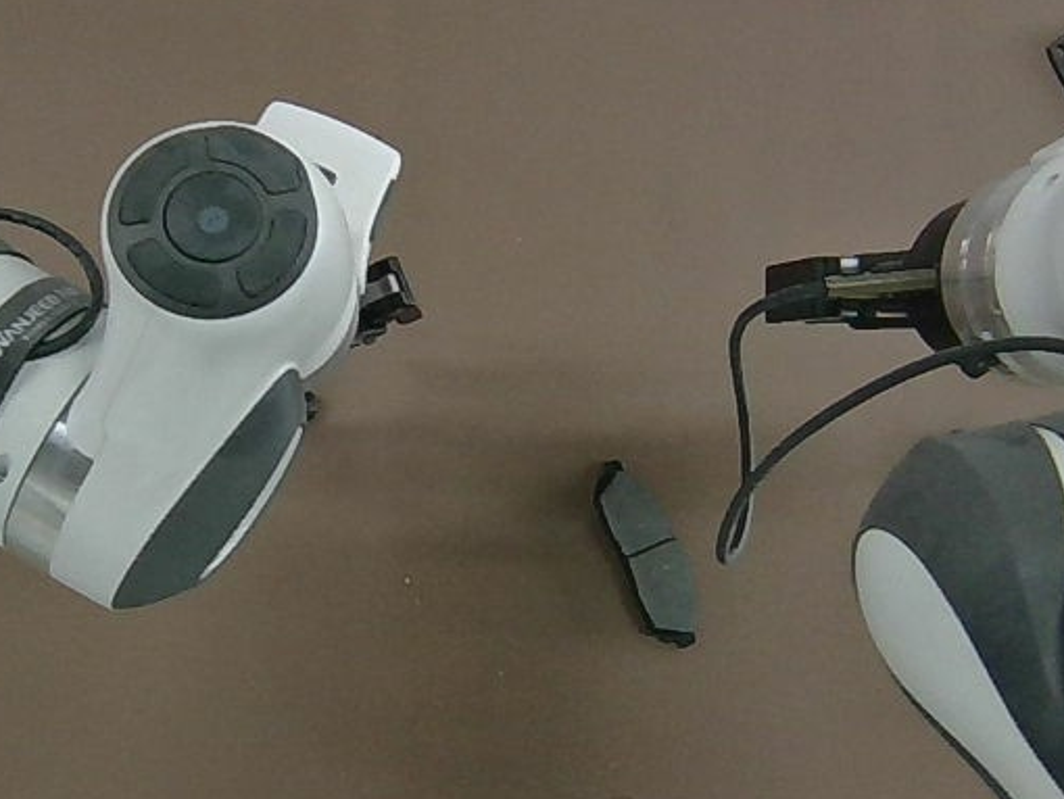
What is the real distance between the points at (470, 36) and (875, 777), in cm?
51.9
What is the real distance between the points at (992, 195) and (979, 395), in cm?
38.1
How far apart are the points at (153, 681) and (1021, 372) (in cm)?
52.3
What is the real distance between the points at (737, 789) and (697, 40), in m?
0.469
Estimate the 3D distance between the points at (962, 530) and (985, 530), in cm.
0.7
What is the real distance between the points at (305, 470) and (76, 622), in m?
0.165
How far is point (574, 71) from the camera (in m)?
0.913
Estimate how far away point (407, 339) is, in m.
0.885
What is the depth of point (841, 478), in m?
0.882
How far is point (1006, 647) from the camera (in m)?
0.418
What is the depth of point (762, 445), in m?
0.889
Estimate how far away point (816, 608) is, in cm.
86.9
